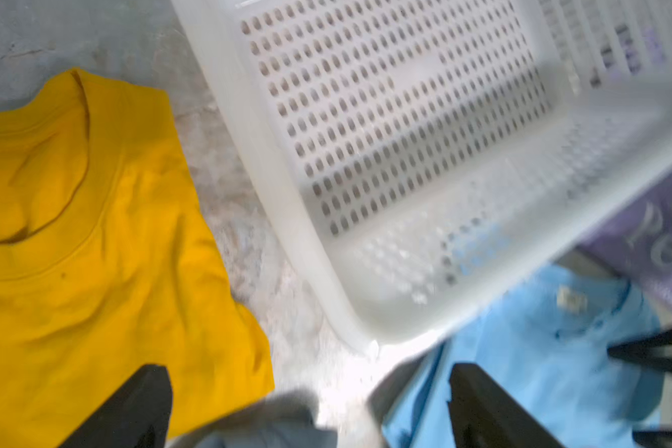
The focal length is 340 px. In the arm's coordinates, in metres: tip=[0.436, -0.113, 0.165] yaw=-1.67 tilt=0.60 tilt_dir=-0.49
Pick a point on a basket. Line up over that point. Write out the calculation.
Basket: at (461, 46)
Spot straight below the gripper: (255, 275)
Gap right in the picture: about 0.175 m
Gap up in the picture: about 0.177 m
Picture right, in the arm's axes = (cos(yaw), sin(yaw)) = (cos(-1.67), sin(-1.67)) = (-0.099, -0.995)
Picture up, in the arm's axes = (-sin(yaw), cos(yaw)) = (0.995, -0.099)
Move = gap right * picture right + gap up * picture up = 0.175 * (-0.099, -0.995) + 0.177 * (0.995, -0.099) = (0.159, -0.192) m
Target = tip + move = (0.436, -0.113) + (0.159, -0.192) = (0.595, -0.305) m
Length of the move = sqrt(0.159^2 + (-0.192)^2) = 0.249 m
Lined up before moving (within 0.02 m)? 0.249 >= 0.02, so no
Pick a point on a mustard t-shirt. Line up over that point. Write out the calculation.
Mustard t-shirt: at (27, 267)
Spot straight below the gripper: (255, 275)
Gap right in the picture: about -0.136 m
Gap up in the picture: about 0.014 m
Picture right, in the arm's axes = (cos(yaw), sin(yaw)) = (cos(-1.67), sin(-1.67)) = (-0.099, -0.995)
Picture up, in the arm's axes = (-sin(yaw), cos(yaw)) = (0.995, -0.099)
Move = gap right * picture right + gap up * picture up = -0.136 * (-0.099, -0.995) + 0.014 * (0.995, -0.099) = (0.027, 0.134) m
Target = tip + move = (0.436, -0.113) + (0.027, 0.134) = (0.463, 0.021) m
Length of the move = sqrt(0.027^2 + 0.134^2) = 0.137 m
Lined up before moving (within 0.02 m)? 0.137 >= 0.02, so no
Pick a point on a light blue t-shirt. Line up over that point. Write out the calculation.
Light blue t-shirt: at (538, 341)
Spot straight below the gripper: (255, 275)
Gap right in the picture: about 0.255 m
Gap up in the picture: about -0.067 m
Picture right, in the arm's axes = (cos(yaw), sin(yaw)) = (cos(-1.67), sin(-1.67)) = (-0.099, -0.995)
Picture up, in the arm's axes = (-sin(yaw), cos(yaw)) = (0.995, -0.099)
Move = gap right * picture right + gap up * picture up = 0.255 * (-0.099, -0.995) + (-0.067) * (0.995, -0.099) = (-0.092, -0.247) m
Target = tip + move = (0.436, -0.113) + (-0.092, -0.247) = (0.344, -0.360) m
Length of the move = sqrt((-0.092)^2 + (-0.247)^2) = 0.264 m
Lined up before moving (within 0.02 m)? 0.264 >= 0.02, so no
